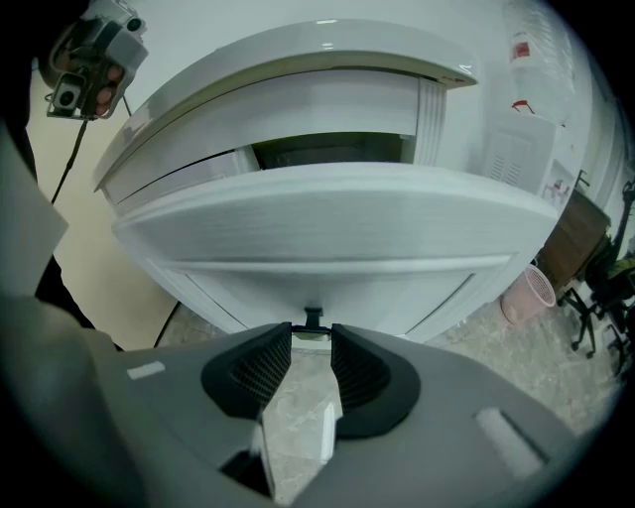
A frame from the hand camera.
Is the point at 305,364 nearer the camera than the point at 336,121, or is it the reverse?
Answer:
the point at 336,121
Please report the distance between the lens and the point at 193,317.
Answer:
72 cm
Can you tell how far the point at 418,137 is from the camera?
Answer:
18 cm
For the point at 253,166 and the point at 232,152, whose distance to the camera is larger?
Answer:
the point at 253,166
How far is the point at 332,121 from me, looking through this camera?
Answer:
18 cm
I'm wondering how far the point at 193,317 is from the point at 305,364.
Answer:
70 cm
How far is the point at 253,166 to the point at 232,152?
Answer:
5 cm
